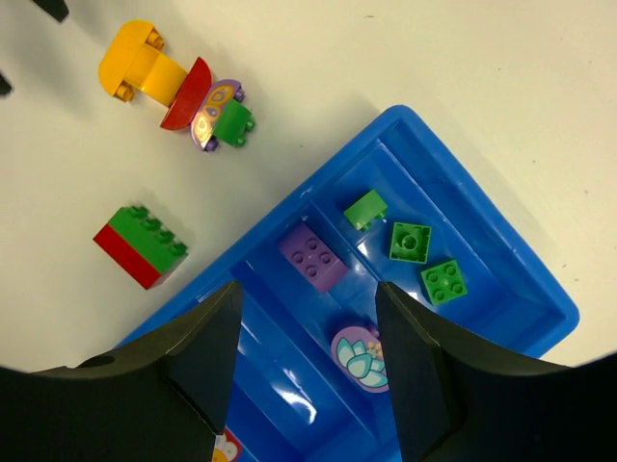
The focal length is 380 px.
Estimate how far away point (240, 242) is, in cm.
26.2
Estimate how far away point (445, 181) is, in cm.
26.6
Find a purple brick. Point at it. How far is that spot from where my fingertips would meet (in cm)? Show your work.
Where the fingertips would meet: at (308, 290), depth: about 14.9 cm
Purple brick: at (305, 250), depth: about 32.0 cm
Forward = object depth - fingertip depth = 32.0 - 14.9 = 17.1 cm
Right of the fingertips: about -0.6 cm
Down from the fingertips: about -0.9 cm
Straight-line distance = sqrt(forward^2 + right^2 + down^2) = sqrt(17.1^2 + (-0.6)^2 + (-0.9)^2) = 17.1 cm
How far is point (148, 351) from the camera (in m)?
0.082
